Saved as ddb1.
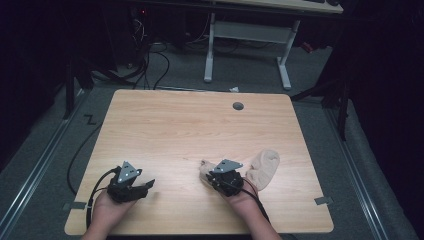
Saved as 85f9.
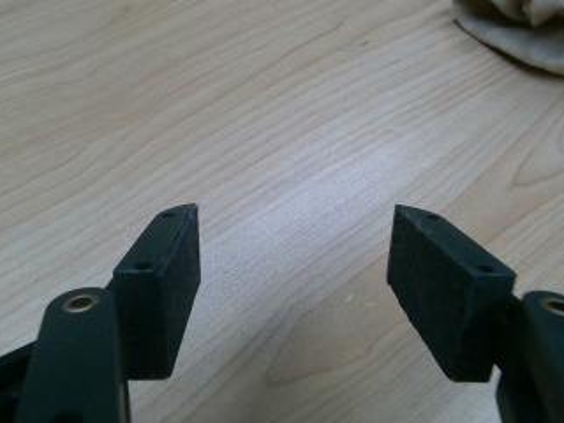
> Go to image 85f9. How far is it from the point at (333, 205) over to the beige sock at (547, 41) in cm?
15.7
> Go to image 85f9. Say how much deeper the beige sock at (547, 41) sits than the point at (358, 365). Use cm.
8.3
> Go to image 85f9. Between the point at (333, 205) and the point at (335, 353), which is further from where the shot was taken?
point at (333, 205)
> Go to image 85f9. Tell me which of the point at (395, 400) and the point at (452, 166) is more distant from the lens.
point at (452, 166)
